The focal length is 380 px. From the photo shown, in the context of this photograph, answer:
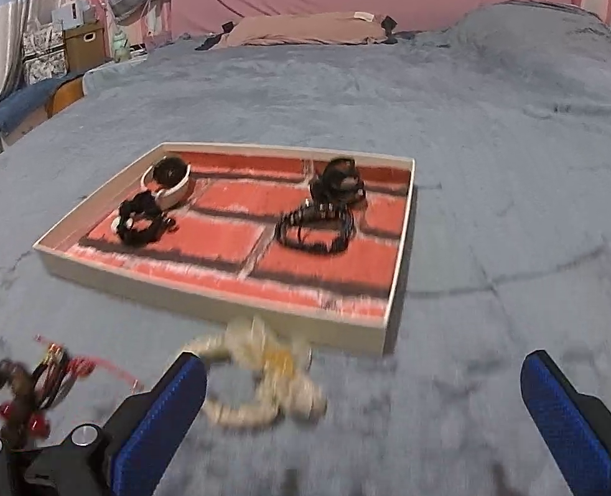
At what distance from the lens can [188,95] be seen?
788 millimetres

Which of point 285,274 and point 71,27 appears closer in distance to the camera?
point 285,274

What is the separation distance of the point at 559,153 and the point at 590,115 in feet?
0.580

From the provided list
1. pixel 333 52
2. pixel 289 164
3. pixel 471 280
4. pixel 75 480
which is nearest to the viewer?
pixel 75 480

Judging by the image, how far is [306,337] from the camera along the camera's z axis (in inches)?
9.64

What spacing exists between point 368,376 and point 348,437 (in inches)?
1.75

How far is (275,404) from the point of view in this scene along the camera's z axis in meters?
0.201

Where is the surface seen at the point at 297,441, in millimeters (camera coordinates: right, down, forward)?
(-7, 108, 197)

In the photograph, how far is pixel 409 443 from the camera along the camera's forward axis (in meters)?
0.191

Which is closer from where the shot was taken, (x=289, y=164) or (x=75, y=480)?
(x=75, y=480)

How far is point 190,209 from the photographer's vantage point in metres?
0.401

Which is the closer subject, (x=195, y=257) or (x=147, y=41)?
(x=195, y=257)

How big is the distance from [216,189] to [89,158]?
29.5cm

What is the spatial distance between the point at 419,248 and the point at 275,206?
0.152 metres

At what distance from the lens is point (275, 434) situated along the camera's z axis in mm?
201

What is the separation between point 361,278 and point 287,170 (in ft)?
0.659

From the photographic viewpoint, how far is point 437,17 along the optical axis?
1458mm

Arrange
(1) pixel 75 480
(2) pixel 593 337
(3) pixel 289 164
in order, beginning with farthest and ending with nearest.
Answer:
(3) pixel 289 164, (2) pixel 593 337, (1) pixel 75 480

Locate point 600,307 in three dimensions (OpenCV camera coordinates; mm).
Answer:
(236, 49, 242)

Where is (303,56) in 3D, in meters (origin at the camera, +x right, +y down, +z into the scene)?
(-0.021, -0.579, 1.070)

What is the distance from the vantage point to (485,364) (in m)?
0.225

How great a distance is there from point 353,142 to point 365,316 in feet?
1.056

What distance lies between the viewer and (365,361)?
0.239m
